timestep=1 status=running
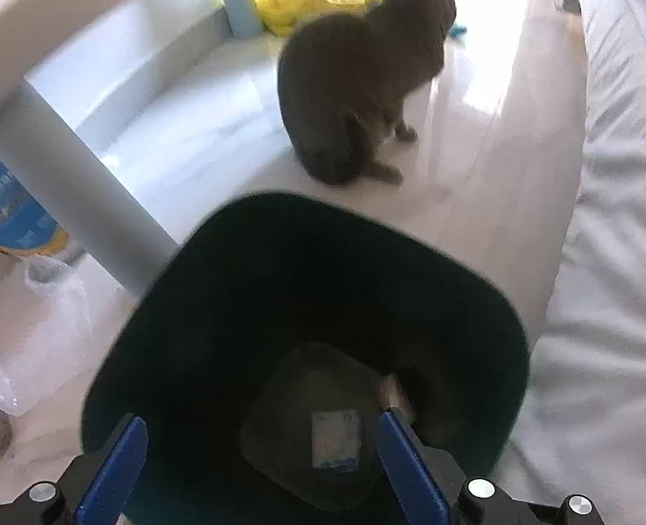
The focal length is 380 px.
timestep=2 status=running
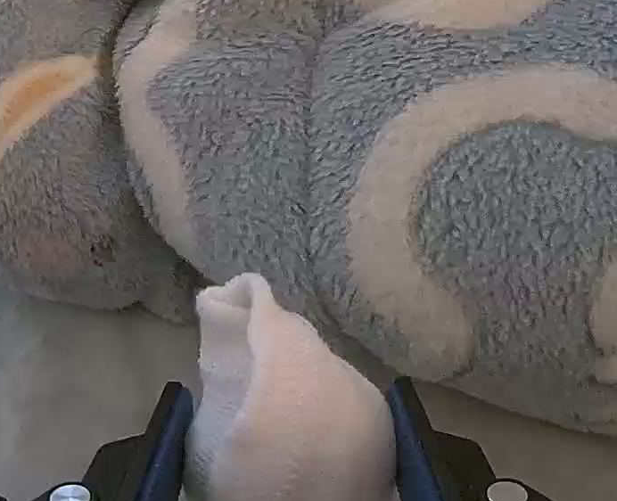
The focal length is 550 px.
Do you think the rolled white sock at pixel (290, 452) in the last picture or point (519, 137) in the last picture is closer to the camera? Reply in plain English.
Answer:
Of the rolled white sock at pixel (290, 452) in the last picture and point (519, 137) in the last picture, nearest the camera position is the rolled white sock at pixel (290, 452) in the last picture.
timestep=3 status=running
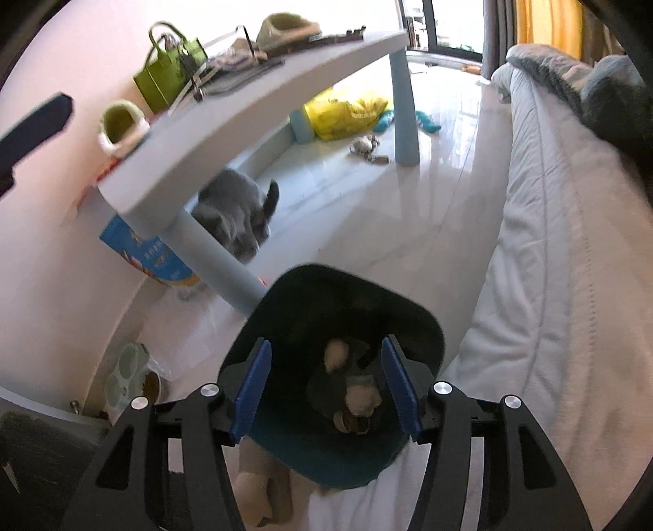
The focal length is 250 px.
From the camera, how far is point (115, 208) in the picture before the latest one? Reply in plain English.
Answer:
As far as I can tell, point (115, 208) in the picture before the latest one is 182 millimetres from the camera.
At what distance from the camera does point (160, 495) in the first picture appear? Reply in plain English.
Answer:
From the lens, point (160, 495) in the first picture is about 195 millimetres away.
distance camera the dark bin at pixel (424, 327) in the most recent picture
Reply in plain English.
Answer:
The dark bin at pixel (424, 327) in the most recent picture has a depth from the camera of 251 millimetres.
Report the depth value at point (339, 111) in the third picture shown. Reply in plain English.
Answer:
Point (339, 111) in the third picture shown has a depth from the camera of 819 millimetres.
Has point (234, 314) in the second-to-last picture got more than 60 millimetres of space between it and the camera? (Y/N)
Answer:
Y.
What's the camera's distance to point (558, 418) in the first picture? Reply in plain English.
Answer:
The range from the camera to point (558, 418) in the first picture is 155 millimetres.
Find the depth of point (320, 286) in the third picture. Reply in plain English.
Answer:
The range from the camera to point (320, 286) in the third picture is 335 millimetres.
